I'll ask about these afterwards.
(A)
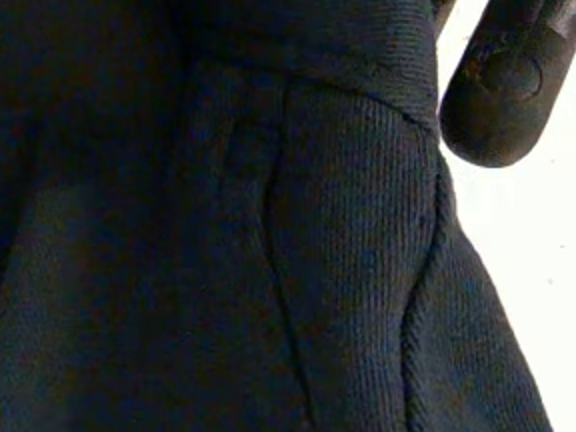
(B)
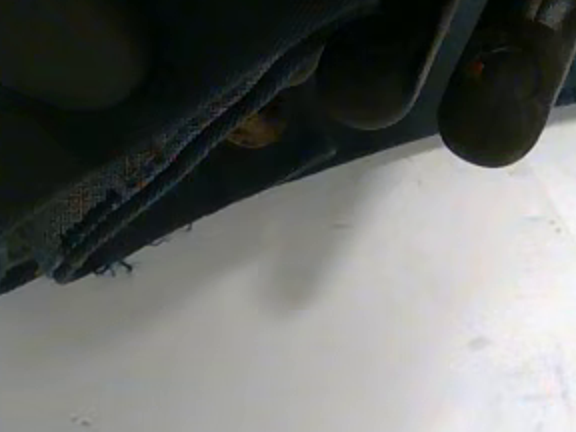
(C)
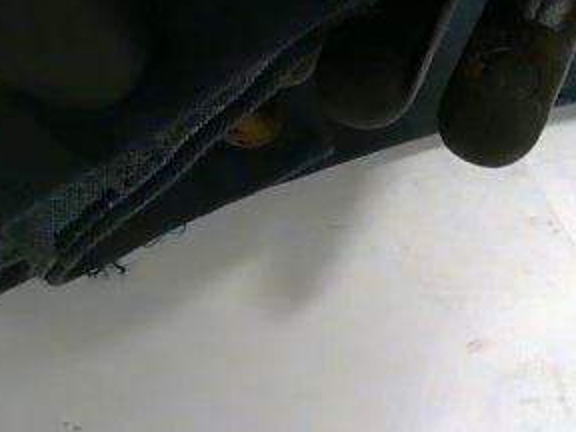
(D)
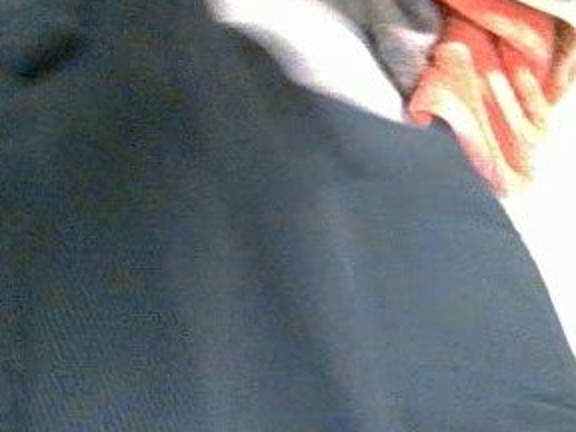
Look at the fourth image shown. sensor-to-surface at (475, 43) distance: 17.6 inches
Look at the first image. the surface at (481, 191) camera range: 24.5 inches
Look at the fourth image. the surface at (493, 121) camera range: 19.2 inches
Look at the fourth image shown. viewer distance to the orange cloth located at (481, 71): 18.1 inches
